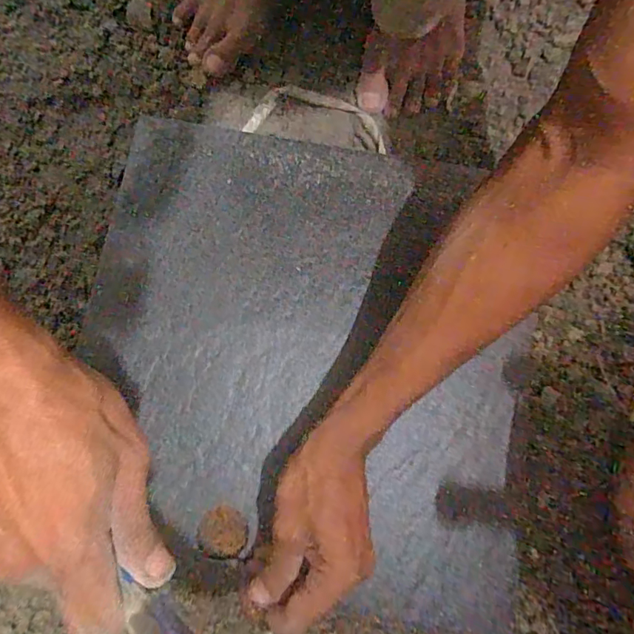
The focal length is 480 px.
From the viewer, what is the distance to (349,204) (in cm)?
45.5

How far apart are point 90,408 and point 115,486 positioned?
1.53 inches

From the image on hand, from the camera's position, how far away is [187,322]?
42.9cm

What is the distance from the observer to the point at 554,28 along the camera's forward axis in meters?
0.513

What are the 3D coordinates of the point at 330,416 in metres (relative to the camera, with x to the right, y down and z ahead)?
(0.008, 0.072, 0.370)

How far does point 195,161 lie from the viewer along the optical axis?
45.2 cm

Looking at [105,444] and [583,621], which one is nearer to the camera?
[105,444]

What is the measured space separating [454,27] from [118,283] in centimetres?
43.1

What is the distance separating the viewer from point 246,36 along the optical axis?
46.6 centimetres

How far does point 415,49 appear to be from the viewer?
489mm

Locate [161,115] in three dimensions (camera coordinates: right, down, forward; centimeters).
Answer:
(-16.0, -20.7, 46.4)

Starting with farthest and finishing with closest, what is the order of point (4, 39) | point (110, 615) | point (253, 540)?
1. point (4, 39)
2. point (253, 540)
3. point (110, 615)

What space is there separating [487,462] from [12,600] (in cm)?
41.0

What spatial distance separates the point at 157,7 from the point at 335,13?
0.186m

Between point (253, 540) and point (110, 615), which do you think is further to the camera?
point (253, 540)

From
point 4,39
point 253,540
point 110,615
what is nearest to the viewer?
point 110,615

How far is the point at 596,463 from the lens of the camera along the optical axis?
437mm

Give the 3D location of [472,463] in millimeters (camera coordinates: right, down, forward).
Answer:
(129, 122, 435)

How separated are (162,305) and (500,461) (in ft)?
1.059

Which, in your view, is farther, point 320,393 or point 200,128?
point 200,128

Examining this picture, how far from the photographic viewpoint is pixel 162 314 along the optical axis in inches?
16.84

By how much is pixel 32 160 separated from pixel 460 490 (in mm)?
511

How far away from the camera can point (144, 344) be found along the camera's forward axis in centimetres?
42.2
